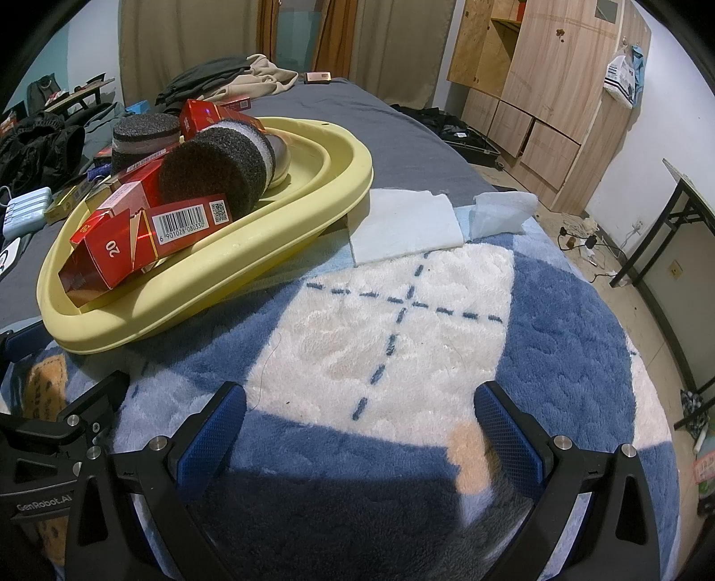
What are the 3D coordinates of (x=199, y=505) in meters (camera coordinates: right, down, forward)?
(-0.063, 0.078, 0.073)

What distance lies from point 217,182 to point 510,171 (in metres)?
1.907

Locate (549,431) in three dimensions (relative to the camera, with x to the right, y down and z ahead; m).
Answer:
(0.087, 0.058, 0.095)

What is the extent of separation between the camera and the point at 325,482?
0.086 meters

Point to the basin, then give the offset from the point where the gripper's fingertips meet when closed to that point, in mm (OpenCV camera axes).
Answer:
(215,268), offset (-62, -52, -25)

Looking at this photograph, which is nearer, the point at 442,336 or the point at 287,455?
the point at 287,455

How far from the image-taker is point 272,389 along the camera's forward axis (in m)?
0.108

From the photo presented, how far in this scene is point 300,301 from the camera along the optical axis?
5.40 inches

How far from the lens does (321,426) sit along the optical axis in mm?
100

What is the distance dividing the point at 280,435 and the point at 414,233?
0.139m

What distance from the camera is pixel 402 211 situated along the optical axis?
0.606 ft

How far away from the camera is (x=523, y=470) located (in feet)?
0.210

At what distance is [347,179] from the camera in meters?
0.155

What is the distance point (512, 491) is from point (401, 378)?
7.1 cm

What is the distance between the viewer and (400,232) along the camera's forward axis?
17.0 cm

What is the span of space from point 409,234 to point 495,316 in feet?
0.243

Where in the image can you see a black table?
[670,233]

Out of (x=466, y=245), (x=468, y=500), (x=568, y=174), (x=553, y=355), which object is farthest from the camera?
(x=568, y=174)

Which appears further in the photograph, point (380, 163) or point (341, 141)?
point (380, 163)
